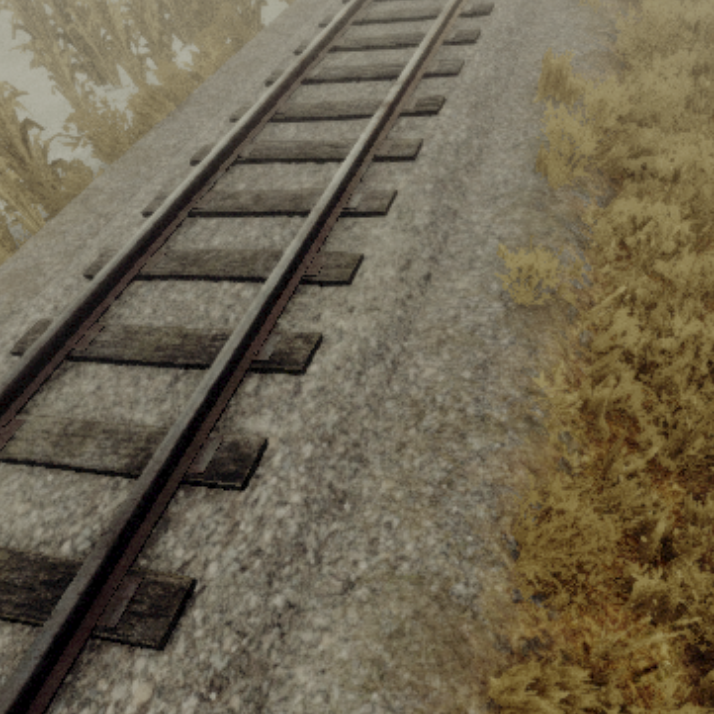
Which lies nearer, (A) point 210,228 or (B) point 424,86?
(A) point 210,228

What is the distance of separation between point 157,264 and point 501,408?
11.2 ft

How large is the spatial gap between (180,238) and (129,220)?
801mm

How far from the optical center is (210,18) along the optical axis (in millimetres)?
12495

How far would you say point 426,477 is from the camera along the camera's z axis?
3.79 metres

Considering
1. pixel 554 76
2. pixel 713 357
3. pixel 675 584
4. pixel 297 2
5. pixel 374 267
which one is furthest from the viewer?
pixel 297 2

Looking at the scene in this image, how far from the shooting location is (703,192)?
5.52 metres

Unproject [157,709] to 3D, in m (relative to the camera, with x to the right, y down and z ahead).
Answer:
(-0.93, 1.68, 2.98)

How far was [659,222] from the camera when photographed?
5.18m

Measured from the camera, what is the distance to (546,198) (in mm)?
5851

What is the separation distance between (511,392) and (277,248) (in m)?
2.64

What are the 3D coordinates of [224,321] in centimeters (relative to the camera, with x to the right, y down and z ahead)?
(-98, -23, 523)

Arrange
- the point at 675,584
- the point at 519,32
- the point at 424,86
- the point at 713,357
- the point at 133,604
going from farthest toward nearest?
the point at 519,32 > the point at 424,86 > the point at 713,357 > the point at 133,604 > the point at 675,584

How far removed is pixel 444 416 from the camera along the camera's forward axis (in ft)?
13.6

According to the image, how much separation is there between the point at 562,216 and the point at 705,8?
492 centimetres

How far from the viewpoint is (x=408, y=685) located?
2885 millimetres

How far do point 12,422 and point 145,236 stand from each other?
204 cm

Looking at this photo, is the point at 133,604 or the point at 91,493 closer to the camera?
the point at 133,604

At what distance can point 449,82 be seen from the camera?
7.76 m

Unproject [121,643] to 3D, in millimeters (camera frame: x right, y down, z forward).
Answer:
(-1185, 1487, 3298)

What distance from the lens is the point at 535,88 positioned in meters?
7.56

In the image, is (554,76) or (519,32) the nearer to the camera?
(554,76)

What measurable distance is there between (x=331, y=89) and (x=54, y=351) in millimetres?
4822
